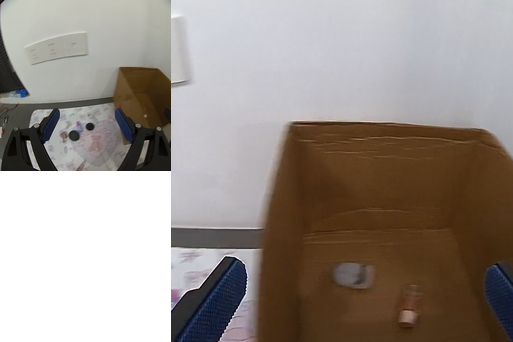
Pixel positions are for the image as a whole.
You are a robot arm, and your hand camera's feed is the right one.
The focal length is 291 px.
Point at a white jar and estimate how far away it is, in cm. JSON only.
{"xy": [354, 275], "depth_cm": 38.8}
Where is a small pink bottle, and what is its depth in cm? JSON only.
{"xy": [409, 307], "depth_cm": 36.4}
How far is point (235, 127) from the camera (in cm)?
33.7
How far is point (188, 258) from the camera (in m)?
0.410
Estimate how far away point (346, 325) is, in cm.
34.3
